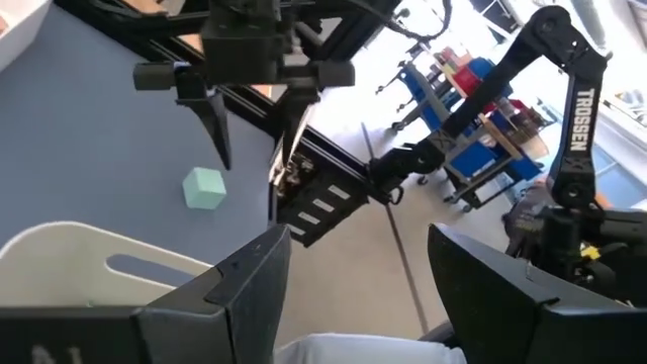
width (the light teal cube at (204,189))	4.1 centimetres
